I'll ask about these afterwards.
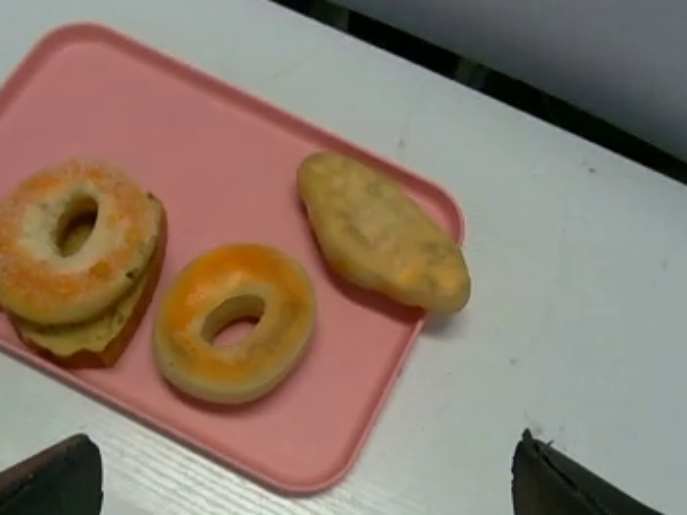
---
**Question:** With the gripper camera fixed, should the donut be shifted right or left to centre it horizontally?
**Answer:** Right

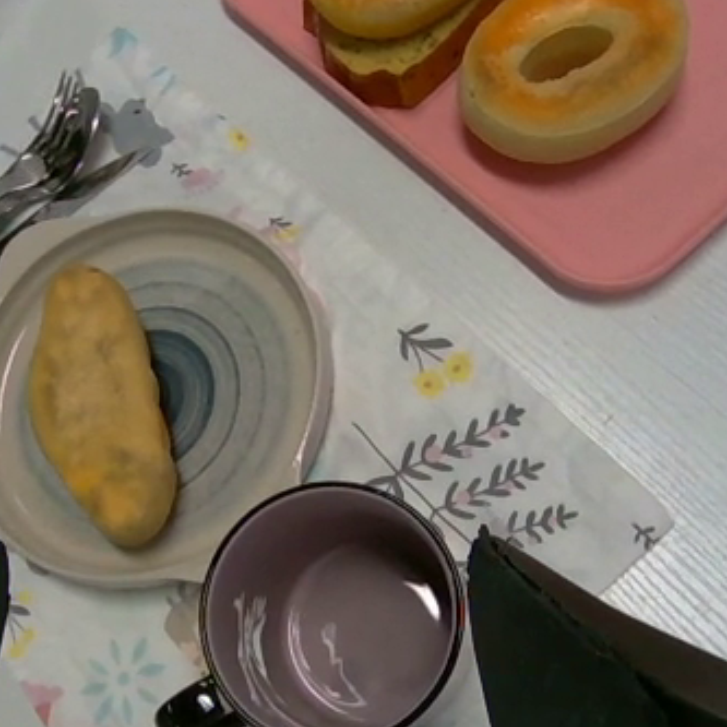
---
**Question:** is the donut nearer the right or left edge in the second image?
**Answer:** Right

